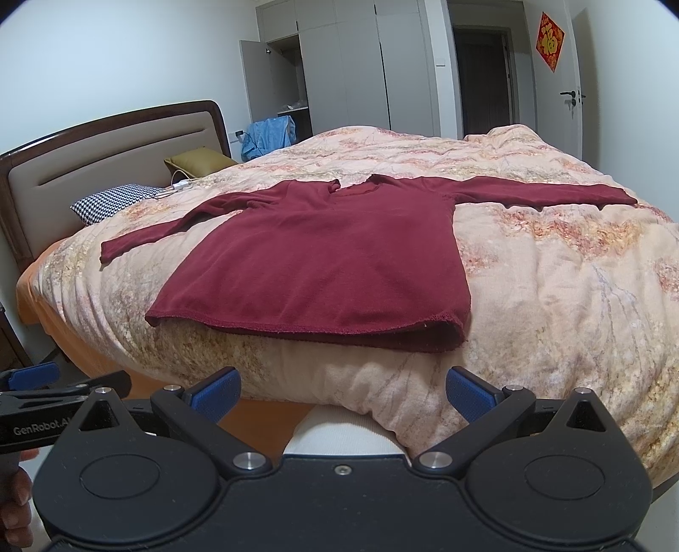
| viewer distance to the spot at pixel column 442, row 385 | 0.8 feet |
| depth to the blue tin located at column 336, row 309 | blue tin not found |
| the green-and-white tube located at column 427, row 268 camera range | no green-and-white tube in view |
| the shirt located at column 323, row 272 camera distance | 1.1 feet |
